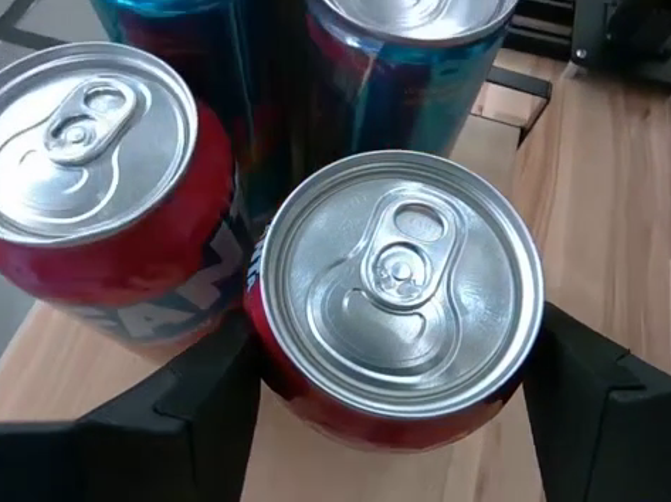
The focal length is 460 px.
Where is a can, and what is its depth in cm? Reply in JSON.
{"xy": [90, 173], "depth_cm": 9.4}
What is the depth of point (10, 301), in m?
1.181
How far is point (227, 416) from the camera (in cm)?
7.3
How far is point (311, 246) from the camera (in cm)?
8.9
